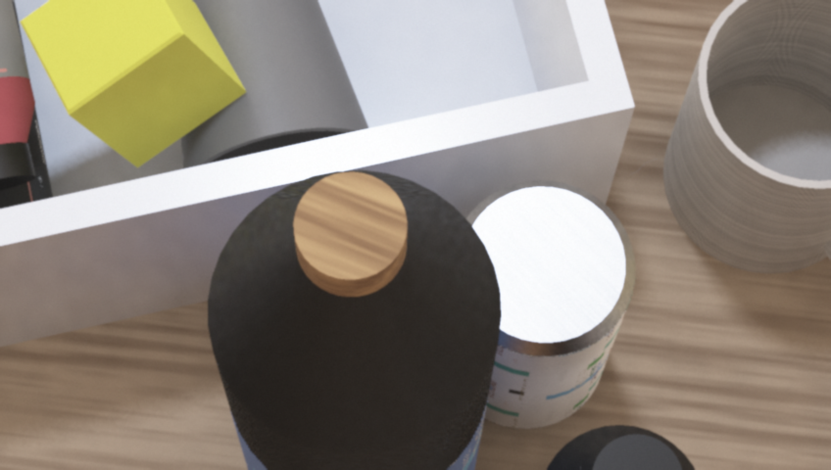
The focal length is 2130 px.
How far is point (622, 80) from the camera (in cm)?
78.3
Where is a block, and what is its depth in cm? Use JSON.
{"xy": [133, 69], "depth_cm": 77.7}
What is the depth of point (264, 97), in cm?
82.3
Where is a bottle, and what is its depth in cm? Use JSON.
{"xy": [356, 327], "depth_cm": 58.7}
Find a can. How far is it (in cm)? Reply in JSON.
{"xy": [552, 297], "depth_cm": 75.5}
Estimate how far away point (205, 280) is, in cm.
85.3
